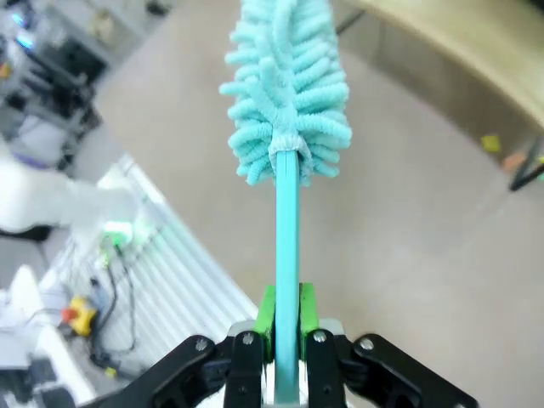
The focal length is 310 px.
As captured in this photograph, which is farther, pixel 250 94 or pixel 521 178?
pixel 521 178

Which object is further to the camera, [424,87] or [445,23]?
[424,87]

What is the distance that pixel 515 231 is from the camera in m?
0.34

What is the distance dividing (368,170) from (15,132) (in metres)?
2.16

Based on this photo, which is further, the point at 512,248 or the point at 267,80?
the point at 512,248

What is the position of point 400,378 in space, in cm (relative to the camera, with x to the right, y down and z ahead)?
(4.1, 5.2, 8.0)

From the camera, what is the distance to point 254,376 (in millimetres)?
86

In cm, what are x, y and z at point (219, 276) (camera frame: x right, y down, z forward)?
(-10.2, 13.3, 61.2)

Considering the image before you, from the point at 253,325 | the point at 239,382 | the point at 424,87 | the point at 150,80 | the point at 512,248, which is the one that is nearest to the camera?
the point at 239,382

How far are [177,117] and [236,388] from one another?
0.54 metres

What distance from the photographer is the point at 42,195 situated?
430mm

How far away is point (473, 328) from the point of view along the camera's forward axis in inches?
13.41

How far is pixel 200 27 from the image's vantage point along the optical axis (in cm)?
57.9

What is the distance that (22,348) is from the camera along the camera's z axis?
55.4 cm

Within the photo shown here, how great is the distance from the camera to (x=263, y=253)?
1.480 feet

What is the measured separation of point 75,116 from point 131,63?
4.849 ft

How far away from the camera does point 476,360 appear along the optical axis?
0.33 meters

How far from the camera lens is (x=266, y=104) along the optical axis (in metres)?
0.13

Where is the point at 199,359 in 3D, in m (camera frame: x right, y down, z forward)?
(-0.024, 0.050, 0.094)

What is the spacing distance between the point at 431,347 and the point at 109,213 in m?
0.66

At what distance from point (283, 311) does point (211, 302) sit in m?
0.53

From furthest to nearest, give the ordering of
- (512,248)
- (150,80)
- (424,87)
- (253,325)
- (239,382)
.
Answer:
(150,80)
(424,87)
(512,248)
(253,325)
(239,382)

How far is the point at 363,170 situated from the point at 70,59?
7.813ft
